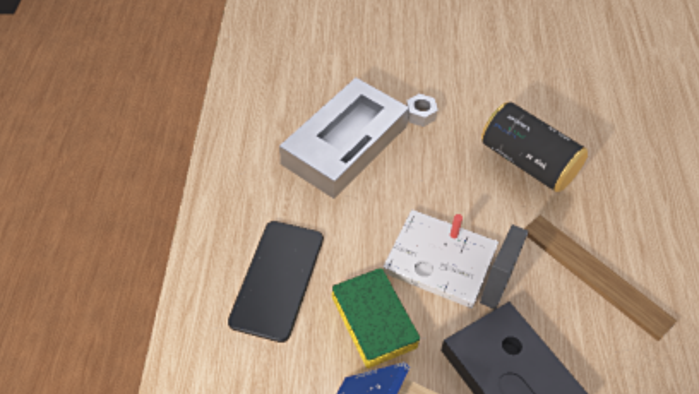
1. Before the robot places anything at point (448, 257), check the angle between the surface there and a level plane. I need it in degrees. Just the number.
0
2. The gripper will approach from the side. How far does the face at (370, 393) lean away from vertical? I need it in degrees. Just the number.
31
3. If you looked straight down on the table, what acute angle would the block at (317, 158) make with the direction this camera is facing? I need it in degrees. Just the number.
36
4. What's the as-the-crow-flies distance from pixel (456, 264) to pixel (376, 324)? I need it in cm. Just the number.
13
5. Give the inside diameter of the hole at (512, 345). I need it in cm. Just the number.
2
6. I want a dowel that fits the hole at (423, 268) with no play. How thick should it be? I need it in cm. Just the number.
2
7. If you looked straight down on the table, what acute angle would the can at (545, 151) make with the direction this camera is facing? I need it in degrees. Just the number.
49
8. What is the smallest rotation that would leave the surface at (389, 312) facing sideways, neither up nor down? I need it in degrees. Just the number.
90
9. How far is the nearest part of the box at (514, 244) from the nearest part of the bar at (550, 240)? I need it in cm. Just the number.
5
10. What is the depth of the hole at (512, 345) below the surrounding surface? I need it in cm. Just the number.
2
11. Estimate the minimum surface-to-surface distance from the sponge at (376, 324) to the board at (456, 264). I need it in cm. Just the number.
1
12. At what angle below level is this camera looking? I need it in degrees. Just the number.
53
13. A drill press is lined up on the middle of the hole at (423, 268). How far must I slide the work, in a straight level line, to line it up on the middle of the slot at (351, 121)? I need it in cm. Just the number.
23
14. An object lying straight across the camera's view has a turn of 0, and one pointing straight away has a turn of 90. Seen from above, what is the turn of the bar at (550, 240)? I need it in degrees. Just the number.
47
